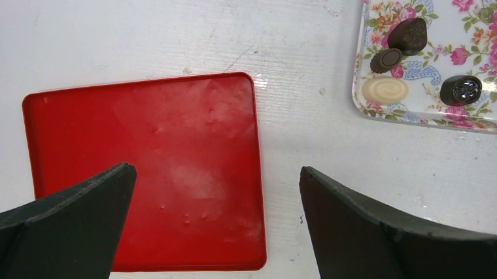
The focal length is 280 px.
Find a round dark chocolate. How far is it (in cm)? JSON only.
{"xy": [462, 87], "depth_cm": 24.6}
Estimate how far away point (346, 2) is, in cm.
26.9
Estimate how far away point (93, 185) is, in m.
0.11
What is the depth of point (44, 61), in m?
0.31
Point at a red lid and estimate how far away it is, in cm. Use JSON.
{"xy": [174, 126], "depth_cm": 29.7}
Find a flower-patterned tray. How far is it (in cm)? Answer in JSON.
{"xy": [458, 4], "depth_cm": 25.4}
